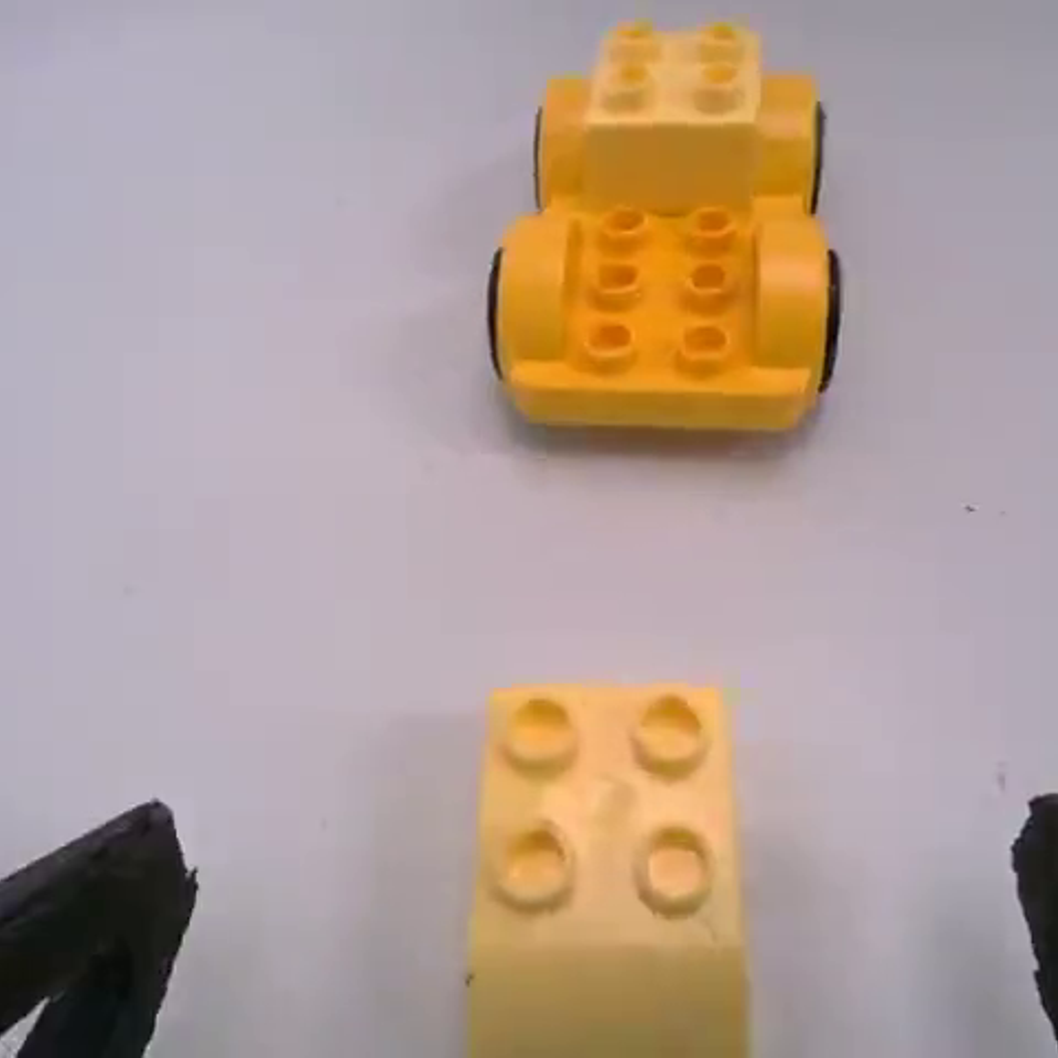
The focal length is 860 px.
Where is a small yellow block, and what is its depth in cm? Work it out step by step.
Location: (605, 970)
Edge pixels: (477, 870), (739, 870)
Size in the image = 739 - 477 = 262 px
True size ≈ 3.0 cm
Distance from the camera = focal length × true size / size in the image = 860 × 3.0 / 262 = 9.8 cm
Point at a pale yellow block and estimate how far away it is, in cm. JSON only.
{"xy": [671, 133], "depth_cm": 15.7}
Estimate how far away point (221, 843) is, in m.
0.127
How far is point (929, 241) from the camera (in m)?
0.194
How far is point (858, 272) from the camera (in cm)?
18.9
